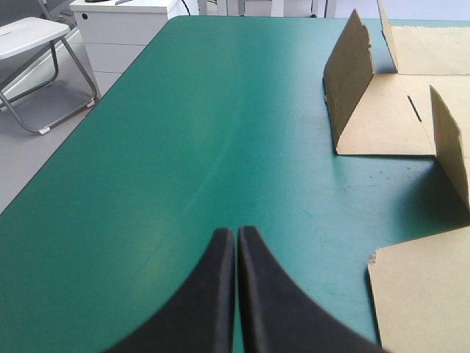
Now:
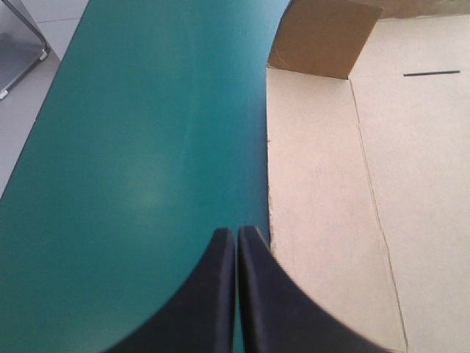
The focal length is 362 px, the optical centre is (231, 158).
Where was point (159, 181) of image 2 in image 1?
[192, 179]
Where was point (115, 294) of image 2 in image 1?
[129, 272]
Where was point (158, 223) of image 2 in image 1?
[185, 214]
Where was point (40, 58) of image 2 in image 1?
[87, 105]
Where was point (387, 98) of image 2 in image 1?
[426, 142]
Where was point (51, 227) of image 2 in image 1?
[79, 203]
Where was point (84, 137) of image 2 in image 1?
[128, 135]
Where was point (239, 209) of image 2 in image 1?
[268, 214]
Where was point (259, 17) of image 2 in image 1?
[305, 66]
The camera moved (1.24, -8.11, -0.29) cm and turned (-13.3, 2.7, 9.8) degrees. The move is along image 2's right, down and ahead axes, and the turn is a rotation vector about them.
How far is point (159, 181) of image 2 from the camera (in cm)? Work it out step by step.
Match in image 1: (192, 179)
Lens distortion: small
Without the rotation = (192, 179) rotated by (13.3, -2.7, -9.8) degrees = (171, 103)
Shift in y = 103 - 181 = -78 px
Pixels from centre = 103 - 158 = -55 px
Depth = (focal length * move down - pixels from centre * move ahead) / shift = (362 * (-8.11) - (-55) * (-0.29)) / (-78) = (-2935.82 - 15.95) / (-78) = -2951.77 / (-78) = 37.8 cm
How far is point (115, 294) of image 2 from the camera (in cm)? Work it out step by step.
Match in image 1: (129, 272)
Lens distortion: small
Without the rotation = (129, 272) rotated by (13.3, -2.7, -9.8) degrees = (129, 202)
Shift in y = 202 - 294 = -92 px
Pixels from centre = 202 - 158 = 44 px
Depth = (focal length * move down - pixels from centre * move ahead) / shift = (362 * (-8.11) - 44 * (-0.29)) / (-92) = (-2935.82 - (-12.76)) / (-92) = -2923.06 / (-92) = 31.8 cm
